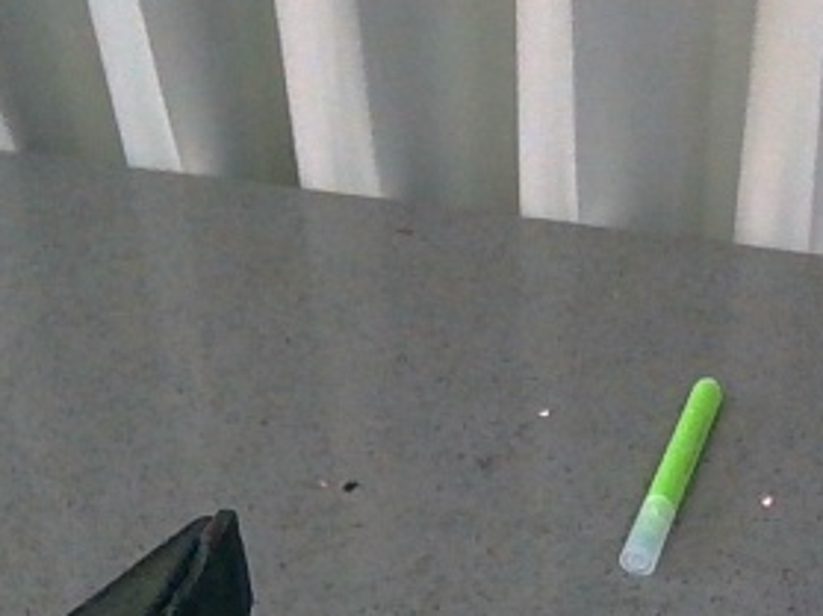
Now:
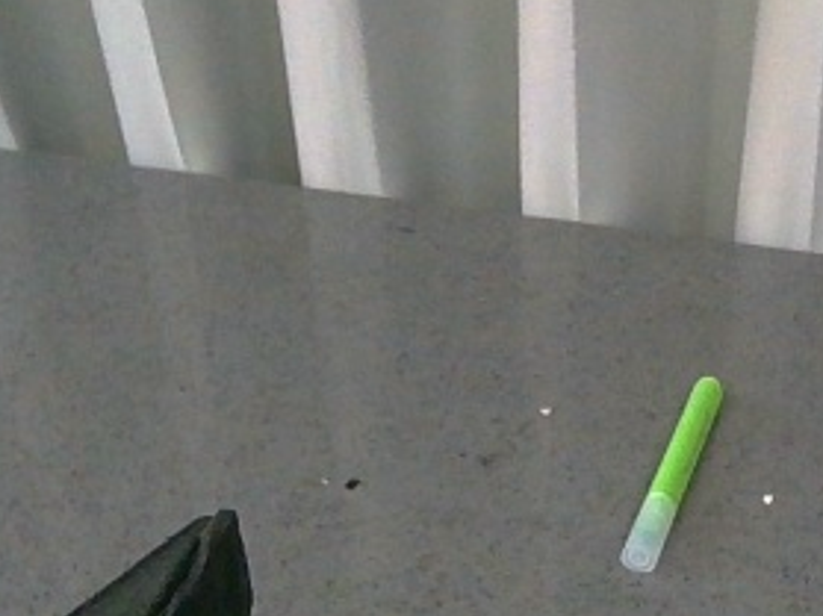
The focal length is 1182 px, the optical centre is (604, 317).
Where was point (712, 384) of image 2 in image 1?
[711, 386]
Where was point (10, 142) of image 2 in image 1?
[7, 144]
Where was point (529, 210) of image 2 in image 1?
[527, 212]
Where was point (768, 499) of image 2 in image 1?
[767, 501]
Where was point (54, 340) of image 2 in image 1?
[51, 342]
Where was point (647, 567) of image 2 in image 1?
[646, 570]
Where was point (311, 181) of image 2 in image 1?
[309, 182]
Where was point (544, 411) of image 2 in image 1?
[542, 413]
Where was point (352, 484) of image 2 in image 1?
[350, 487]
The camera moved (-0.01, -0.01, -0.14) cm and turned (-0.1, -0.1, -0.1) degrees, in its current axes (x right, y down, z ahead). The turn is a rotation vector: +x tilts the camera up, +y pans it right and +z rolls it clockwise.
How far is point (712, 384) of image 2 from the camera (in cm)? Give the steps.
Same point in image 1: (711, 386)
Lens distortion: small
Corrected for the turn = (711, 386) rotated by (0.1, 0.1, 0.1) degrees = (713, 384)
Shift in x = 713 - 712 = 1 px, too small to triangulate
Depth by eye ≈ 59.3 cm
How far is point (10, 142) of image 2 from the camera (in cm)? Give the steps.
Same point in image 1: (7, 144)
Lens distortion: small
Corrected for the turn = (7, 144) rotated by (0.1, 0.1, 0.1) degrees = (10, 141)
Shift in y = 141 - 142 = -1 px, too small to triangulate
Depth by eye ≈ 85.6 cm
